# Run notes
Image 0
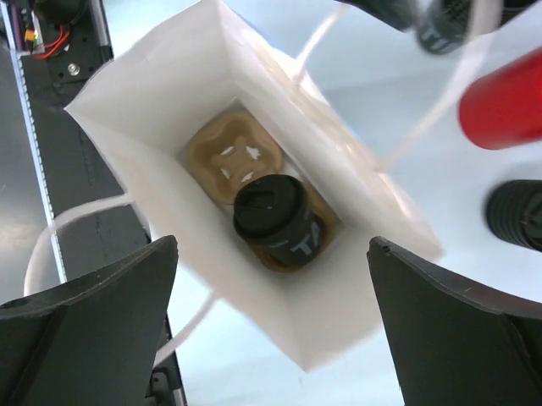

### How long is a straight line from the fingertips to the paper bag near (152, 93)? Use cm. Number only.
17.2

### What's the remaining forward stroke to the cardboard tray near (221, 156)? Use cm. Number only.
25.1

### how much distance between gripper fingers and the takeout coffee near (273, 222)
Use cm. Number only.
19.1

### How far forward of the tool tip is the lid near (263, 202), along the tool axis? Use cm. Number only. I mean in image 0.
14.7

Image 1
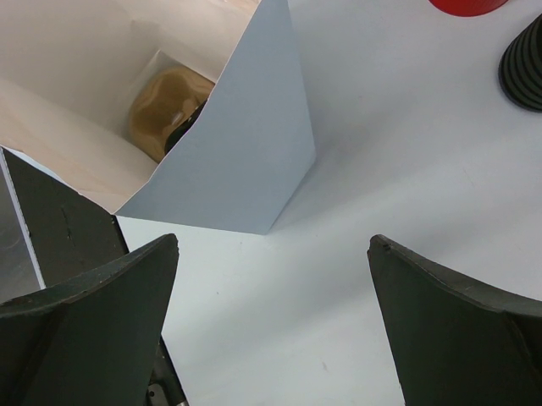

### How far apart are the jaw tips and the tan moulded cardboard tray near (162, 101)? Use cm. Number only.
31.1

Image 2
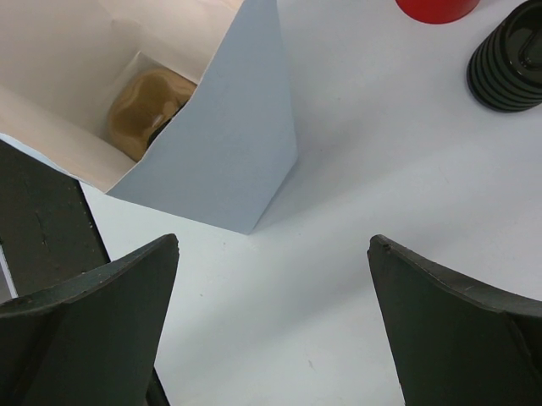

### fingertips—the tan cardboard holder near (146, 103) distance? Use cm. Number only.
32.0

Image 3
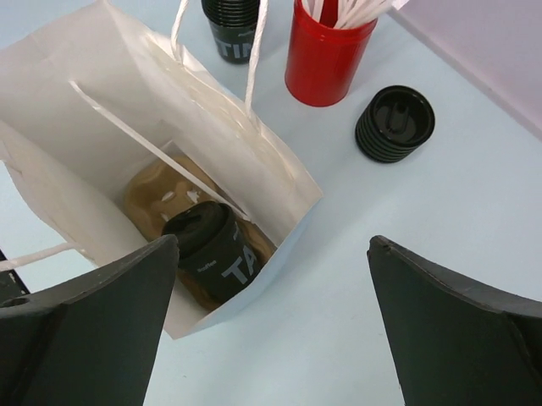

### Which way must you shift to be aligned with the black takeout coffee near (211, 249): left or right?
left

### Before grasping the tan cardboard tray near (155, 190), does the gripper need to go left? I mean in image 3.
yes

